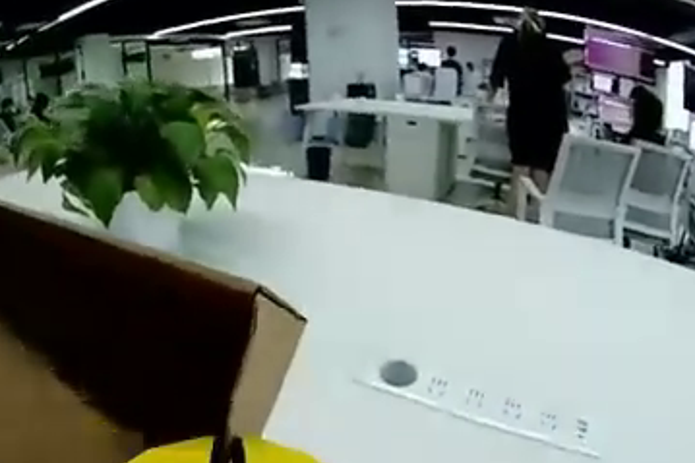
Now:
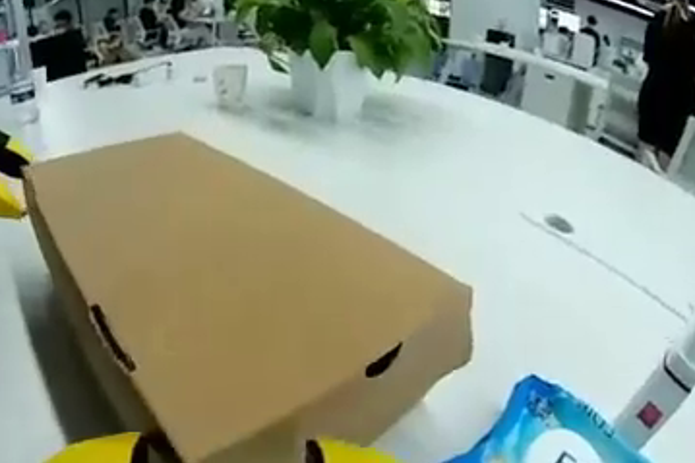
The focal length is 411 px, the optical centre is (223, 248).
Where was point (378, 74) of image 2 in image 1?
[181, 207]
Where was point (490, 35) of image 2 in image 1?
[350, 90]
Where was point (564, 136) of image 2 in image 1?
[421, 212]
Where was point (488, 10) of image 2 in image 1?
[346, 64]
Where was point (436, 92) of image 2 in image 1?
[274, 188]
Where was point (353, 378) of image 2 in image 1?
out of view
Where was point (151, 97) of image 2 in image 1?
out of view
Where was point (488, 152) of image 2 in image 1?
[320, 272]
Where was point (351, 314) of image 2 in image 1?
out of view
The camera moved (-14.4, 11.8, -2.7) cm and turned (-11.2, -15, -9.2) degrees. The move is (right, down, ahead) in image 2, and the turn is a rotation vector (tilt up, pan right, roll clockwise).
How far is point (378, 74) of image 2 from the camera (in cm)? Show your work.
Match in image 1: (181, 207)
Lens distortion: too large to triangulate
Depth ≈ 60.2 cm
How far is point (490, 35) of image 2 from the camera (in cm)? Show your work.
Match in image 1: (350, 90)
Lens distortion: too large to triangulate
Depth ≈ 371.0 cm
